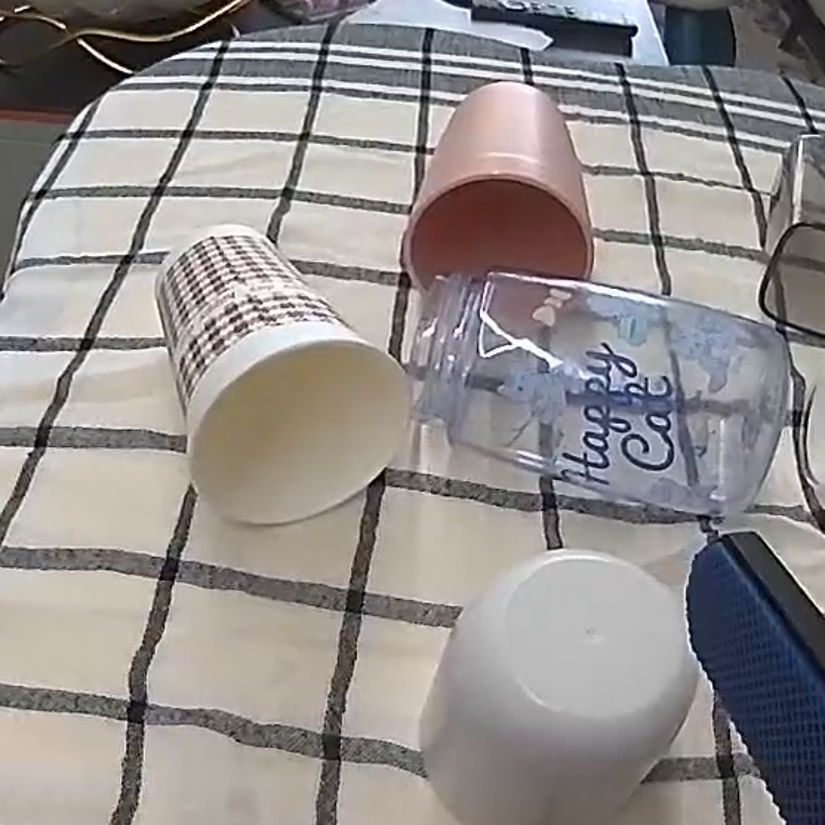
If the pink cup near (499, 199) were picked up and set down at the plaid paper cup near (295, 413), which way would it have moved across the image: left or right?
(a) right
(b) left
(b) left
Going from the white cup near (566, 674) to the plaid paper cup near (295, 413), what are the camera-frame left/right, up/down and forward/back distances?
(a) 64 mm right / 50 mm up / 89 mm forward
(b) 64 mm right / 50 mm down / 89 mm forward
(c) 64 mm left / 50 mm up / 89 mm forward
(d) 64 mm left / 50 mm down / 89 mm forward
(c) 64 mm left / 50 mm up / 89 mm forward
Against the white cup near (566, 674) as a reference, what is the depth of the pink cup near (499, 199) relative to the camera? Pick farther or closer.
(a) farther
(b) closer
(a) farther
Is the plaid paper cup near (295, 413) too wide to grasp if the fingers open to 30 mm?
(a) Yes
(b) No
(a) Yes
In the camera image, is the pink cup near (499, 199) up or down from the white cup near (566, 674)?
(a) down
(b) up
(b) up
